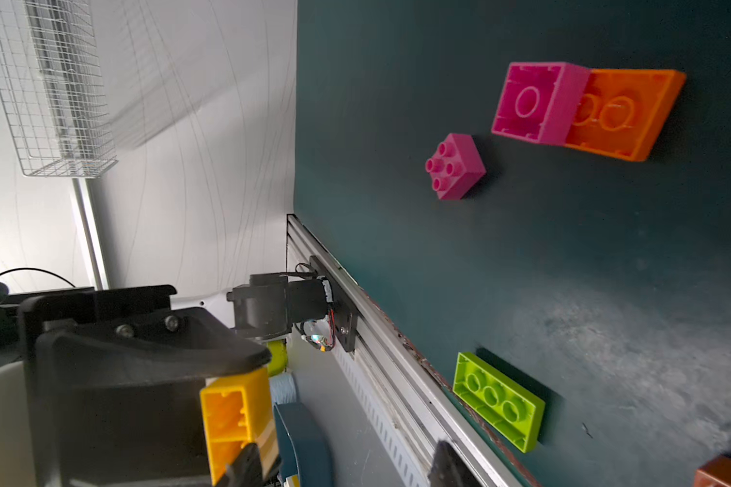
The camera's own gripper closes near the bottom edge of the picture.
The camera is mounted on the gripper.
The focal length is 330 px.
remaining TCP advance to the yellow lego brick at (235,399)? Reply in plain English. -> Measured along the approach axis, the fingertips are short of the yellow lego brick at (235,399) by 15 millimeters.
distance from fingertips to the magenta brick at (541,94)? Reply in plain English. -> Measured at the fingertips, my distance to the magenta brick at (541,94) is 177 millimeters.
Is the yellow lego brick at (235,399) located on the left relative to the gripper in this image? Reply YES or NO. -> YES
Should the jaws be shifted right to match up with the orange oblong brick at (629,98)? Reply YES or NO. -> YES
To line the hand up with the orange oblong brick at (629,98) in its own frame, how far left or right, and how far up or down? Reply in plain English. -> To line the gripper up with the orange oblong brick at (629,98) in its own frame, it should move 123 millimeters right and 89 millimeters up.
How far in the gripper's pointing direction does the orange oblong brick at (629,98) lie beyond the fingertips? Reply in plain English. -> Along where the gripper points, the separation between its tips and the orange oblong brick at (629,98) is 96 millimeters.
